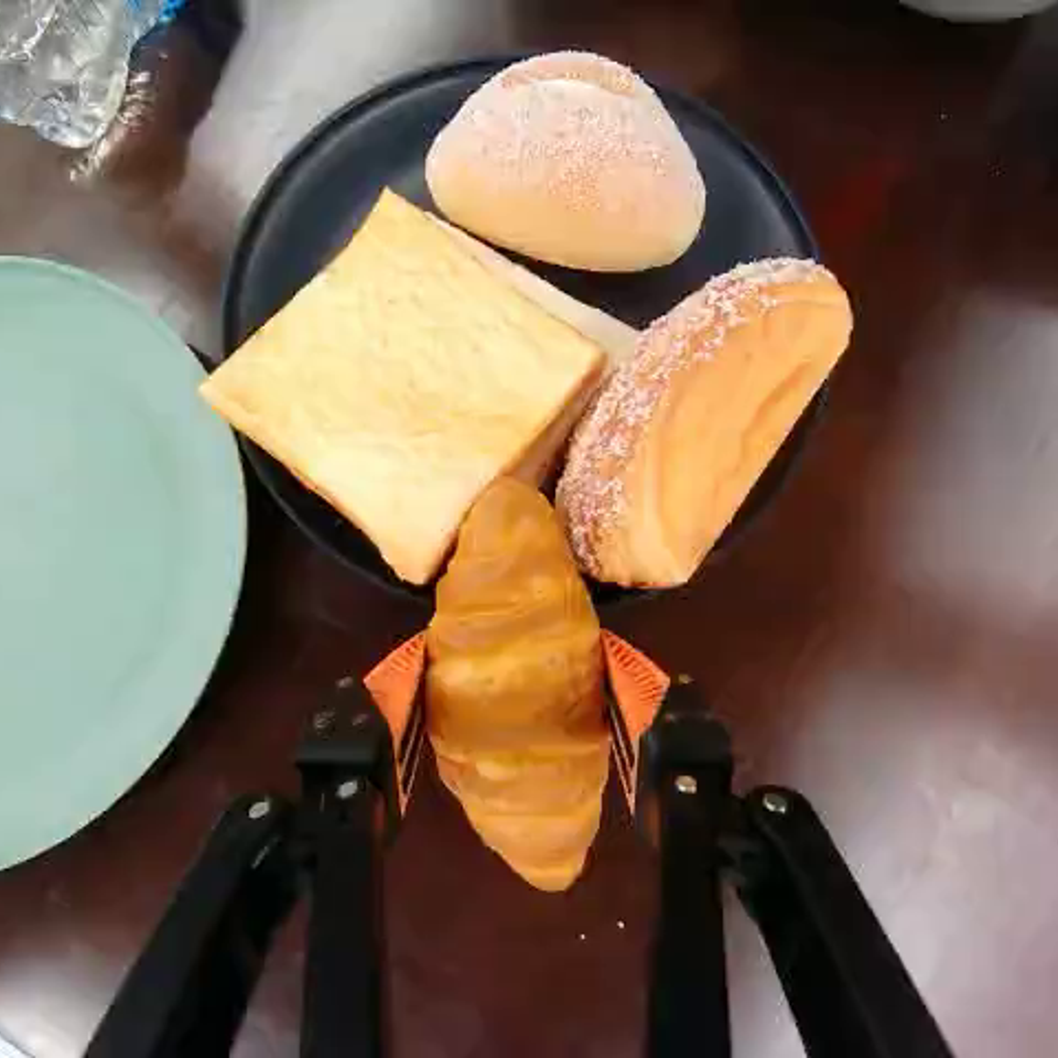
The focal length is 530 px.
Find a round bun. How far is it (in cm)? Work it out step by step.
Position in the image: (567, 166)
Edge pixels: (461, 105), (699, 225)
Apparent size = √((699 − 461)² + (225 − 105)²) = 267 px
Real size ≈ 10.4 cm
Depth = focal length × real size ÷ apparent size = 530 × 10.4 ÷ 267 = 20.6 cm
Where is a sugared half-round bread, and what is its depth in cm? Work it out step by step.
Position in the image: (704, 419)
Edge pixels: (619, 363), (768, 462)
Apparent size = √((768 − 619)² + (462 − 363)²) = 179 px
Real size ≈ 6.1 cm
Depth = focal length × real size ÷ apparent size = 530 × 6.1 ÷ 179 = 18.1 cm
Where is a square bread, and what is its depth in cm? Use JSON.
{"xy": [395, 375], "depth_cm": 19.6}
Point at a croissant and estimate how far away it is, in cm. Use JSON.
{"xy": [519, 706], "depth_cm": 15.2}
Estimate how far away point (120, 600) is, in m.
0.22
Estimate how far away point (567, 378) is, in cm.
19.5
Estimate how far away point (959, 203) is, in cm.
24.6
